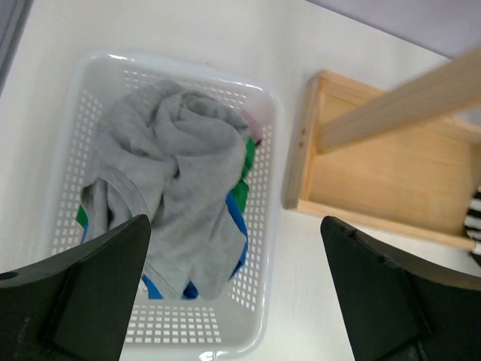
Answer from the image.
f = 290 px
The white basket at pixel [173, 330]: left or right of the hand?
Answer: Left
How far ahead, along the approach direction, is the blue garment at pixel [191, 293] from the gripper fingers? Roughly is fine.
Answer: 2 in
Estimate how far from the lens the white basket at pixel [173, 330] is. Roughly is fine.
Answer: 14 in
Moving forward 4 in along where it's aimed, does the hand stay short of the grey garment at pixel [167, 157]?
Answer: Yes
How far should you strafe to line up with the grey garment at pixel [167, 157]? Roughly is fine.
Answer: 3 in to the left
